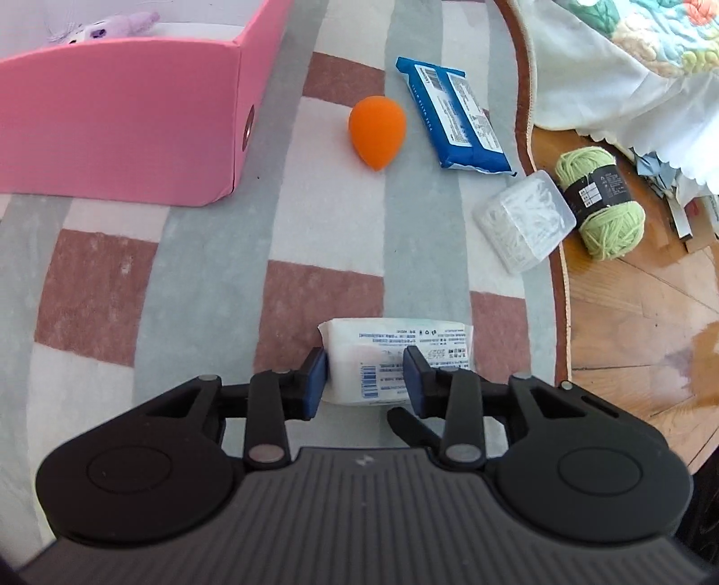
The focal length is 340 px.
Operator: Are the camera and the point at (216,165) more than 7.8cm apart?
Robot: yes
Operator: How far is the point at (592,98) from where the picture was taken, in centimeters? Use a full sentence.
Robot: The distance between the camera and the point at (592,98) comes out to 29.0cm.
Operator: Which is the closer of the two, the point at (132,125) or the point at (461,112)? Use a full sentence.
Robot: The nearer to the camera, of the point at (132,125) and the point at (461,112), is the point at (132,125).
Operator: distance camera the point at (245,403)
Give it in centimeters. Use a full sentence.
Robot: In camera coordinates, the point at (245,403) has a depth of 8.7cm.
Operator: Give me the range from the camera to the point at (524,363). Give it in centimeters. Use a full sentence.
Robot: From the lens, the point at (524,363) is about 21.6cm away.
